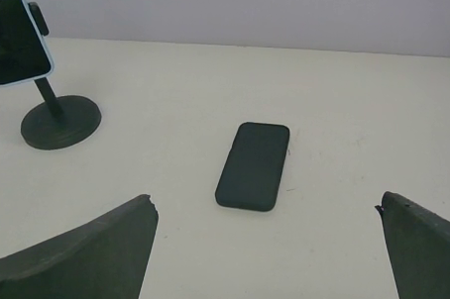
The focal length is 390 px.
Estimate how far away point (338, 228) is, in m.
0.45
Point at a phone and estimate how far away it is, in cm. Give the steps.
Pixel: (254, 166)
Edge pixels: (227, 160), (282, 172)
Span in pixels = √((282 - 227)² + (172 - 160)²) = 56 px
Real span ≈ 7.5 cm
Distance from the camera = focal length × real span / span in pixels = 390 × 7.5 / 56 = 52.2 cm
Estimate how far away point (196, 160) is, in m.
0.53
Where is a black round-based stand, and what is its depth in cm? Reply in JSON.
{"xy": [64, 121], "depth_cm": 56.6}
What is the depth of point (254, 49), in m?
0.74
